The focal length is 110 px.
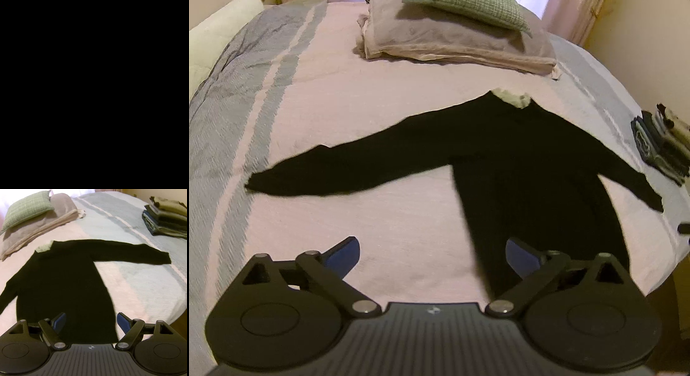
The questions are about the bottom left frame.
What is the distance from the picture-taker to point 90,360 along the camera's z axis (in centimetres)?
4.5

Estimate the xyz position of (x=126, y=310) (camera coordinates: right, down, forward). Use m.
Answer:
(0.109, 0.090, 0.331)

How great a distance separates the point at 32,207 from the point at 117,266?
0.65 m

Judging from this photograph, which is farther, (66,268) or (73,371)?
(66,268)

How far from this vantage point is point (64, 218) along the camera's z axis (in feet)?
1.99

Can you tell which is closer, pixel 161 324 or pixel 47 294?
pixel 161 324

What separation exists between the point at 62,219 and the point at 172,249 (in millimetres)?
696

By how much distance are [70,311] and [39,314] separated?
0.402 ft

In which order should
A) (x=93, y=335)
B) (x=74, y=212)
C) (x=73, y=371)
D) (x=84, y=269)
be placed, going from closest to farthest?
(x=73, y=371) → (x=93, y=335) → (x=84, y=269) → (x=74, y=212)

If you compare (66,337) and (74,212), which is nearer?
(66,337)

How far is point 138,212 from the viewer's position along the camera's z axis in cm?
64.1

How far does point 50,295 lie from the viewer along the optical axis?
37.0cm

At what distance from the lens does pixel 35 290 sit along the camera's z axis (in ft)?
1.26

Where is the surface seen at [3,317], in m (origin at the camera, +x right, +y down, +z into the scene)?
(-0.405, 0.152, 0.337)

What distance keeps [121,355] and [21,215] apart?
2.647 feet

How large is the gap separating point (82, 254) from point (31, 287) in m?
0.26

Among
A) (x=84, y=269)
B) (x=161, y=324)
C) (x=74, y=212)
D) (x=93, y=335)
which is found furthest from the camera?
(x=74, y=212)

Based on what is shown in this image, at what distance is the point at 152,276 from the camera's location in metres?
0.39

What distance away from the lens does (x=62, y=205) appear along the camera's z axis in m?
0.60

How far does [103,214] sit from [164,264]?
530 mm

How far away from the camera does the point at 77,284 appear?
38.4 cm

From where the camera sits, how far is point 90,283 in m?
0.38

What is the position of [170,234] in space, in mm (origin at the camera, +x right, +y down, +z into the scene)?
(490, -309, 494)
